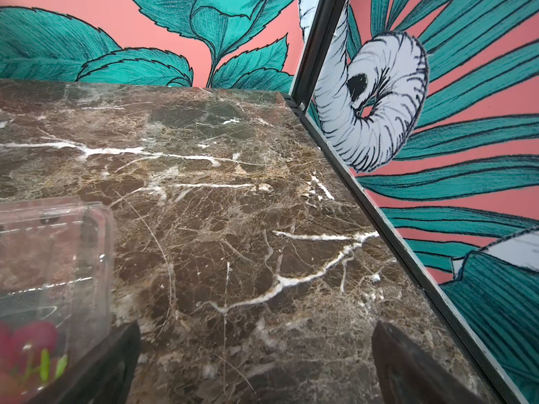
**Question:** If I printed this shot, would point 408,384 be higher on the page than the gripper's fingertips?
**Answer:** no

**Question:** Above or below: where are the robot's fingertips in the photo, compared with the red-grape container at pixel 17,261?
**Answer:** below

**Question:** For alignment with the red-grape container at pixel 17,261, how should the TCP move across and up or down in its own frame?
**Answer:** left 0.170 meters / down 0.024 meters

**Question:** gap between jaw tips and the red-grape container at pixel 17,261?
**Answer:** ~0.185 meters

